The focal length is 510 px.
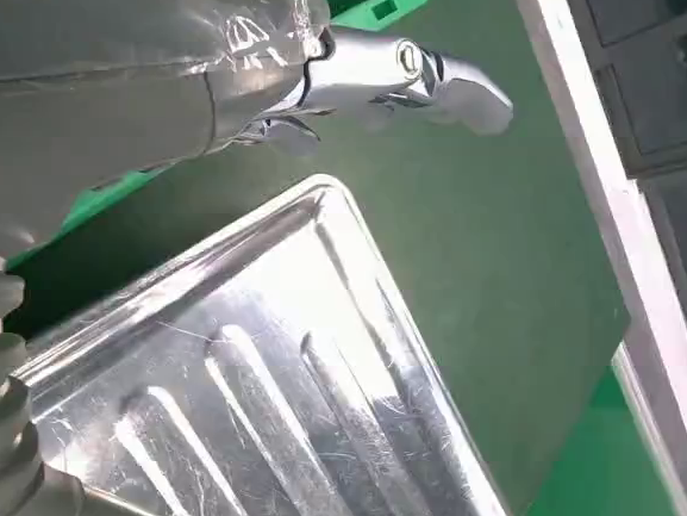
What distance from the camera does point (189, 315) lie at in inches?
8.75

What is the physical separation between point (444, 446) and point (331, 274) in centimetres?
12.8

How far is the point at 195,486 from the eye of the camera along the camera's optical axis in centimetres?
22.1

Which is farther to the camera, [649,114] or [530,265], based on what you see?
[649,114]

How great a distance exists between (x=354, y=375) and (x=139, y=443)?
110mm

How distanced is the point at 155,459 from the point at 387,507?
0.135 meters

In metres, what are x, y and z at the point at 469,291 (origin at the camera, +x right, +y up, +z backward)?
(0.115, -0.030, -0.458)

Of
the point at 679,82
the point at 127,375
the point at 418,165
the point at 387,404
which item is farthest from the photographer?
the point at 679,82

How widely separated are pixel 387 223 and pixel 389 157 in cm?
5.5

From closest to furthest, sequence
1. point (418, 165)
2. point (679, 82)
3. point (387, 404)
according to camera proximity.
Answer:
point (387, 404) → point (418, 165) → point (679, 82)

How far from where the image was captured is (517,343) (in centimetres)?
50.2

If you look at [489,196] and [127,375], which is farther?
[489,196]

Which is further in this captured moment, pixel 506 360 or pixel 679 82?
pixel 679 82

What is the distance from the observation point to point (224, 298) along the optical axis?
0.764 ft

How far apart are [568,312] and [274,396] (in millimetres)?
444

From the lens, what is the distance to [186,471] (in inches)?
8.62

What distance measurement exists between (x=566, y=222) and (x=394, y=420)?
413mm

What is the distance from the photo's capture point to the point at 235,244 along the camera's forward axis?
0.232 metres

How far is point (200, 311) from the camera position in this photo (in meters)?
0.226

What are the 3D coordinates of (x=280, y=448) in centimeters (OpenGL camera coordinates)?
(-3.0, -9.1, -24.7)

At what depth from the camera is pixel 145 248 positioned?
27.6 centimetres

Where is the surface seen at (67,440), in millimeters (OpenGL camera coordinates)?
(-102, -68, -195)

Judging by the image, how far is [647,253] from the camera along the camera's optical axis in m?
2.196
